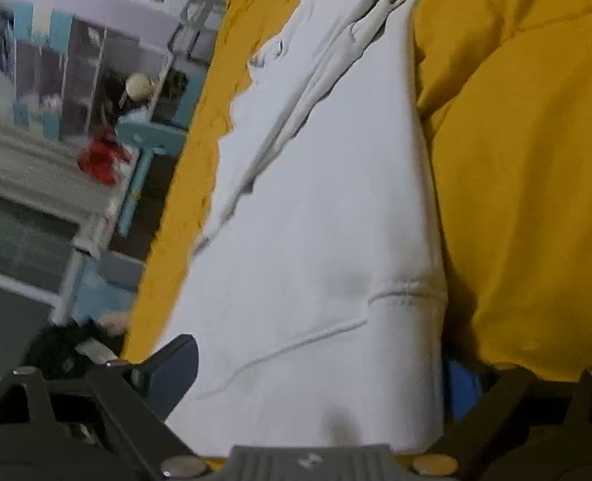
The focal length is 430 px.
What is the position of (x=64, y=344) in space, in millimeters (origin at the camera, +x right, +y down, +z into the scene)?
(-1360, 603, 2218)

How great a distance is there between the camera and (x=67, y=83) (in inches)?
98.63

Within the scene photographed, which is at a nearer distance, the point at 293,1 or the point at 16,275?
the point at 293,1

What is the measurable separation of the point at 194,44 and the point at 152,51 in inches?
17.10

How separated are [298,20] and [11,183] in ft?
10.121

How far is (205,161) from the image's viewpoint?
88.9 centimetres

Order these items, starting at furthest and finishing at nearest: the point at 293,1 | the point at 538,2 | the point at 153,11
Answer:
the point at 153,11, the point at 293,1, the point at 538,2

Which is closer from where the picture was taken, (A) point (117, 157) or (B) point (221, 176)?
(B) point (221, 176)

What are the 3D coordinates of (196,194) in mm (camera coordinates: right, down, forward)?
(-202, -93, 851)

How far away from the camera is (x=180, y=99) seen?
2348 millimetres

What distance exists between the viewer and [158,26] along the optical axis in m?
2.228

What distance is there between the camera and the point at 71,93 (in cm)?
260.3

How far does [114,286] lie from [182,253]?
242.5 centimetres

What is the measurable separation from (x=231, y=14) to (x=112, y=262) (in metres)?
1.752

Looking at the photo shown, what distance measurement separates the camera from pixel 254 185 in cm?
51.4

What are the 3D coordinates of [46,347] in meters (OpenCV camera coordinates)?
(-1.485, 0.626, 2.194)

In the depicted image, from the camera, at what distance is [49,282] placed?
2.893 meters

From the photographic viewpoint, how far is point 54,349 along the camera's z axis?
7.171ft

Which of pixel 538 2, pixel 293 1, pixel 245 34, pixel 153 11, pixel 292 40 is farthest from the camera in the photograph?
pixel 153 11

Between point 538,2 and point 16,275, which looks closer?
point 538,2

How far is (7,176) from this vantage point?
267.5cm

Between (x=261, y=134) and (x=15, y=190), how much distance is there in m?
3.150

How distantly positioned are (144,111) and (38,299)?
62.98 inches
